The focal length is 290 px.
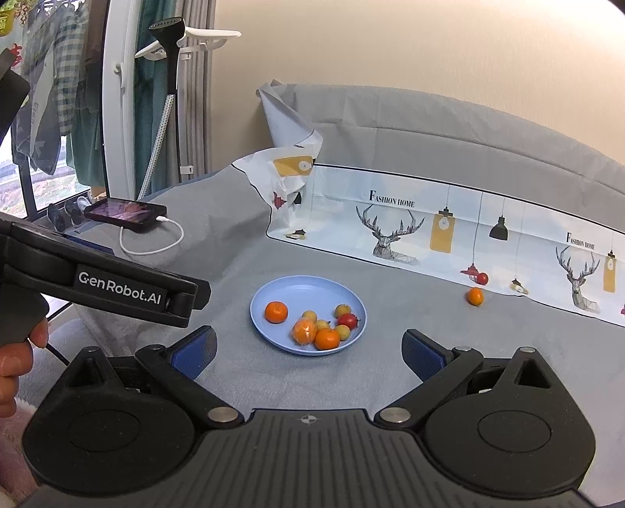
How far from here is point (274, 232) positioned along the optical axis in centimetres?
76.4

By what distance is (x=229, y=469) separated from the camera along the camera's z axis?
4.0 centimetres

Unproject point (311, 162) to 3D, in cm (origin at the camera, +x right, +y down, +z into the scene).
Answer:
(0.0, -26.7, 76.2)

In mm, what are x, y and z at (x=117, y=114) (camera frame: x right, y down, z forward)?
(-757, -575, 852)

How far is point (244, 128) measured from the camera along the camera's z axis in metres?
1.026

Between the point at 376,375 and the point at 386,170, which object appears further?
the point at 386,170

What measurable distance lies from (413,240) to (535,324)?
0.392 meters

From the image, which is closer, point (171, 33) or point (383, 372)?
point (383, 372)

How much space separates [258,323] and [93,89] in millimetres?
1793

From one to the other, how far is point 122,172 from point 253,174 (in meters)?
0.690

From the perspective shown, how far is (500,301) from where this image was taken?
557mm

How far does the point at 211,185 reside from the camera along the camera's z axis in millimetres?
581

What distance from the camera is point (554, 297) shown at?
0.566 meters

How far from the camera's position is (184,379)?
0.070m

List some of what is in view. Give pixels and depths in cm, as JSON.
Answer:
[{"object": "garment steamer stand", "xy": [168, 98], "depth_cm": 71.2}, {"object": "blue plate", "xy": [301, 289], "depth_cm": 54.8}, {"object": "small red fruit", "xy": [483, 278], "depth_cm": 60.8}]

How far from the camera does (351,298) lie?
0.521 metres

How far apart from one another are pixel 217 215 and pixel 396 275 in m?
0.402

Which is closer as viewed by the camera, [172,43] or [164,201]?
[164,201]
